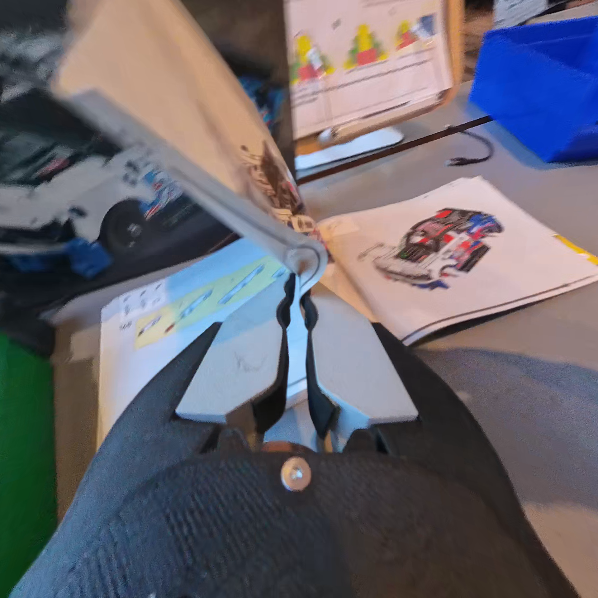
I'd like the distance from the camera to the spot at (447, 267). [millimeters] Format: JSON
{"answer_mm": 278}
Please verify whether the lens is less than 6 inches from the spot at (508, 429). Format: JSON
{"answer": false}
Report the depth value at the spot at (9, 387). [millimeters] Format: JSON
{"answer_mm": 195}
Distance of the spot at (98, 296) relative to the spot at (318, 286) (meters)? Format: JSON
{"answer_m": 0.311}
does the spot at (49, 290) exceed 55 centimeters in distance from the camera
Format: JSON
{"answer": false}
